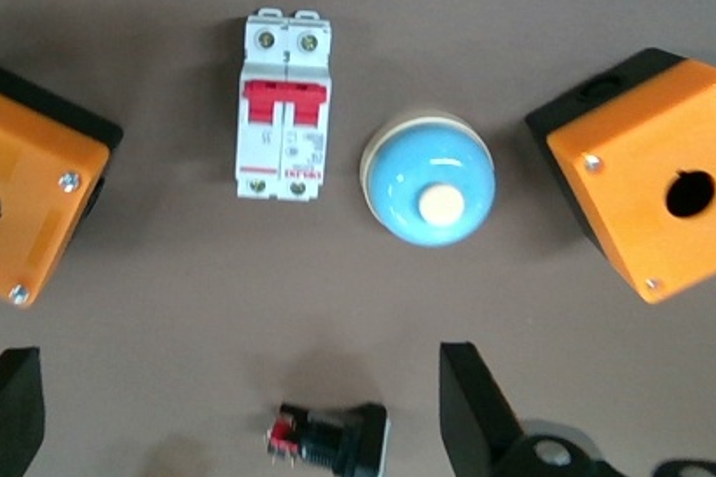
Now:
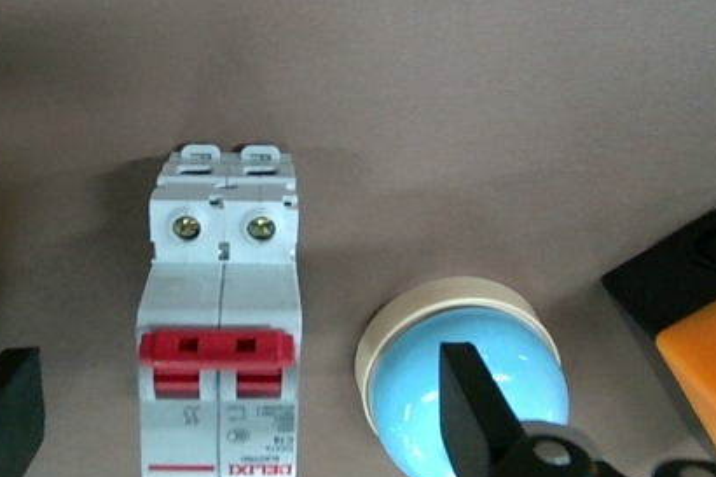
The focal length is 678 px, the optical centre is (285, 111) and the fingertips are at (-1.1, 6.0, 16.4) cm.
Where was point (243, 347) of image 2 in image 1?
[299, 93]
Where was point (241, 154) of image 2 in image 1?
[295, 15]
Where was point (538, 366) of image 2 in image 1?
[479, 165]
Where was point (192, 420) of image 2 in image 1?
[267, 140]
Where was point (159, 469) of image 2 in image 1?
[246, 170]
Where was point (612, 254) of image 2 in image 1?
[531, 100]
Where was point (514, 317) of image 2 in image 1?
[465, 132]
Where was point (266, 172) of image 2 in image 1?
[311, 21]
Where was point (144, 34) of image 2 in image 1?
out of view
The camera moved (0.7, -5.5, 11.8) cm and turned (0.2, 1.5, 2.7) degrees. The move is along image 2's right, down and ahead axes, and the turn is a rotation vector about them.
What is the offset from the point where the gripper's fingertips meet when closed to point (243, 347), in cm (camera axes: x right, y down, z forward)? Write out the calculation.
Match in image 1: (299, 93)
Lens distortion: small
With the camera's turn undone = (299, 93) rotated by (-0.2, -1.5, -2.7) degrees = (280, 95)
Disparity in y = 95 - 347 = -252 px
Pixels from centre = 95 - 111 = -16 px
Depth = (focal length * move down - pixels from centre * move ahead) / disparity = (678 * (-5.5) - (-16) * 11.8) / (-252) = (-3729 - (-188.8)) / (-252) = -3540.2 / (-252) = 14.0 cm
Right of the camera = (x - centre x) * depth / focal length = (243 - 285) * 14.0 / 678 = -0.9 cm
Down from the camera = (y - centre y) * depth / focal length = (347 - 111) * 14.0 / 678 = 4.9 cm
From the fingertips = (right, down, depth) - fingertips = (-0.9, 4.9, 14.0) - (-1.1, 6.0, 16.4) = (0.2, -1.1, -2.4) cm
Between the fingers? maybe
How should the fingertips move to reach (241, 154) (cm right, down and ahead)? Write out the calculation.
Match in image 1: (295, 15)
Lens distortion: small
With the camera's turn undone = (295, 15) rotated by (-0.2, -1.5, -2.7) degrees = (273, 17)
Disparity in y = 17 - 154 = -137 px
Pixels from centre = 17 - 111 = -94 px
Depth = (focal length * move down - pixels from centre * move ahead) / disparity = (678 * (-5.5) - (-94) * 11.8) / (-137) = (-3729 - (-1109.2)) / (-137) = -2619.8 / (-137) = 19.1 cm
Right of the camera = (x - centre x) * depth / focal length = (241 - 285) * 19.1 / 678 = -1.2 cm
Down from the camera = (y - centre y) * depth / focal length = (154 - 111) * 19.1 / 678 = 1.2 cm
From the fingertips = (right, down, depth) - fingertips = (-1.2, 1.2, 19.1) - (-1.1, 6.0, 16.4) = (-0.1, -4.8, 2.7) cm
Between the fingers? no
